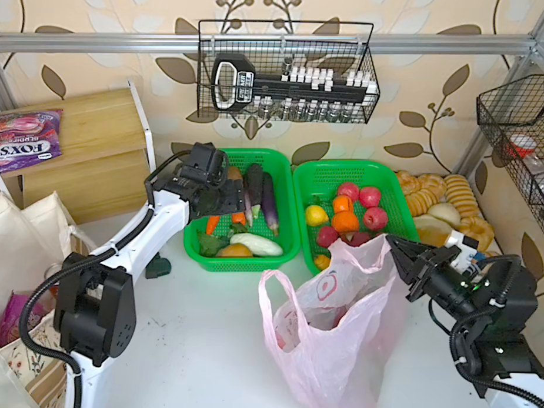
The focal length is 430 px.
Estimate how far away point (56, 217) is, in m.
0.796
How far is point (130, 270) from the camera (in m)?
0.565
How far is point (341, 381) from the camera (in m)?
0.696
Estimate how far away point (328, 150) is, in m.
1.183
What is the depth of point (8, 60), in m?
0.986
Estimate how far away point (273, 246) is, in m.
1.032
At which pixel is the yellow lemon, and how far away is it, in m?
(315, 216), 1.080 m
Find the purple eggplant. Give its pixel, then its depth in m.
(269, 205), 1.126 m
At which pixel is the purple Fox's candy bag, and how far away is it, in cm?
(25, 137), 81.4 cm
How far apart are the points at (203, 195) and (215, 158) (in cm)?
8.8
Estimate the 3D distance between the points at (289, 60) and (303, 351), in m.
0.522
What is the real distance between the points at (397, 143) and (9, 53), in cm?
97.7
